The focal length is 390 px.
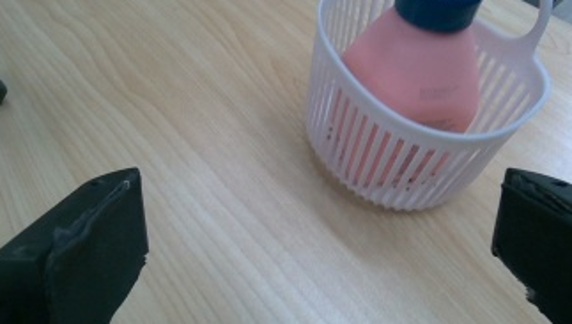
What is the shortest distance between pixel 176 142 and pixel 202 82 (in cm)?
6.4

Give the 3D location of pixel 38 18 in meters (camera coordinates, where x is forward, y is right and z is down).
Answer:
(0.362, -0.236, -0.137)

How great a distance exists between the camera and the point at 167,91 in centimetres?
30.9

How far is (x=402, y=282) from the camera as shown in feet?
0.73

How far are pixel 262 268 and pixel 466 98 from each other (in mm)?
146

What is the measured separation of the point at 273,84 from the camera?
317 millimetres

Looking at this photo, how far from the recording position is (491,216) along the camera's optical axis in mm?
251

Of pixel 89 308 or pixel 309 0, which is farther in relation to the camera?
pixel 309 0

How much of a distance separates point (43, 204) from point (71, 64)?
13.7 centimetres

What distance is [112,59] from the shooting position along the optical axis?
330 mm

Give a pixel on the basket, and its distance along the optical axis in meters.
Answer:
(404, 156), 0.194 meters

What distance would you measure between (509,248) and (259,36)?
1.010 ft

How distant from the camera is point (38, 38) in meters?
0.34

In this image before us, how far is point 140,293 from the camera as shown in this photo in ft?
0.71

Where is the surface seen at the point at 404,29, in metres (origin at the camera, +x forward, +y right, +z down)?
(0.181, 0.056, -0.063)

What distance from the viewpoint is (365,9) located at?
26.2 cm

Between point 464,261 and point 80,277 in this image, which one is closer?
point 80,277

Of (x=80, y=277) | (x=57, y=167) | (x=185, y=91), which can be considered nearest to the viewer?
(x=80, y=277)
